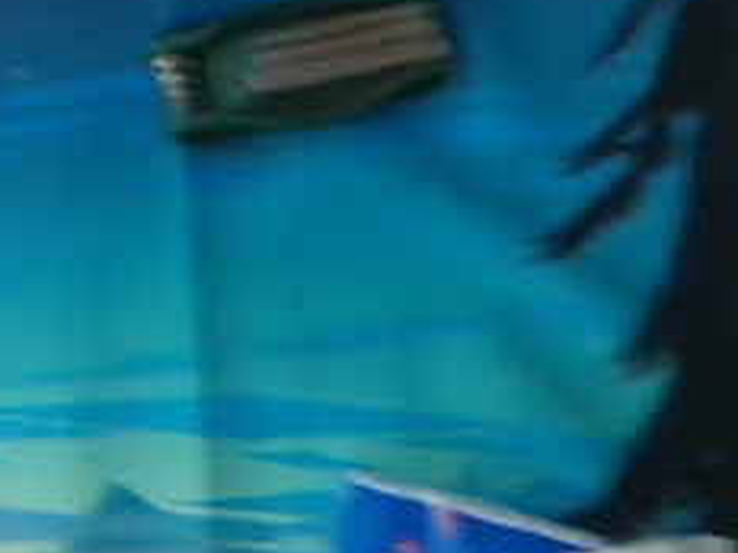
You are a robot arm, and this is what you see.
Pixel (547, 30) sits 55.8 centimeters from the camera.
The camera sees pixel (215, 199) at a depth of 52.2 centimeters.
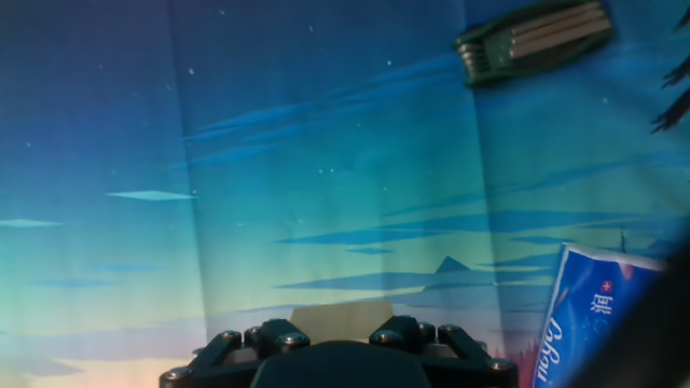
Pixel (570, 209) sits 36.2 centimeters from the camera.
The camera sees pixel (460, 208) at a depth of 36.1 centimeters.
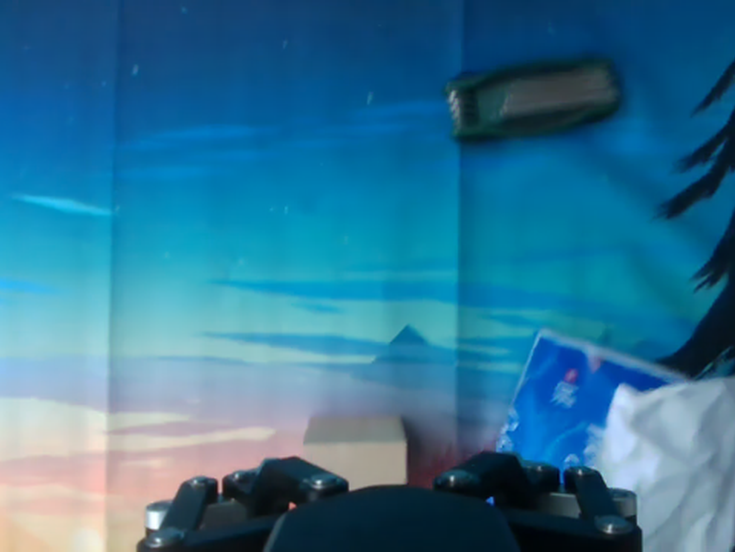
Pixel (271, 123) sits 43.7 centimeters from the camera.
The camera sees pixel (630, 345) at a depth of 44.6 centimeters.
